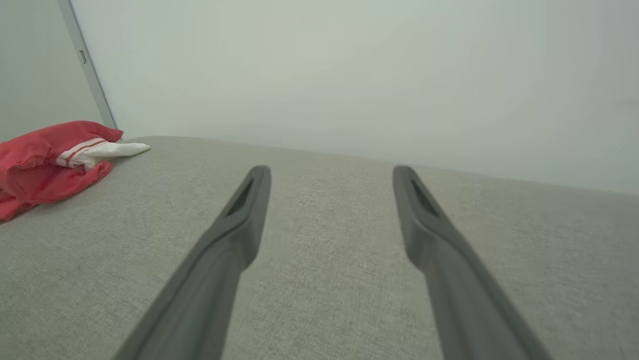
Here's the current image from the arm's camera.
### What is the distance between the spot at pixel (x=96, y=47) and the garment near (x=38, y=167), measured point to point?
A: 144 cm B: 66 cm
B

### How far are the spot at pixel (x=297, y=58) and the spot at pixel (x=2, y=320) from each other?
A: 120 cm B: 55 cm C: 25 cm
B

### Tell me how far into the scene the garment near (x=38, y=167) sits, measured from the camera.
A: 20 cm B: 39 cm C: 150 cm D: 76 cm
B

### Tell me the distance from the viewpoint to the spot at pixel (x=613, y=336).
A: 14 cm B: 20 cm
B

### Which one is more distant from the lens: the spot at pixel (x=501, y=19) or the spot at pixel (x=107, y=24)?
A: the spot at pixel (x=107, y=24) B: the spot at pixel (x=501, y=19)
A

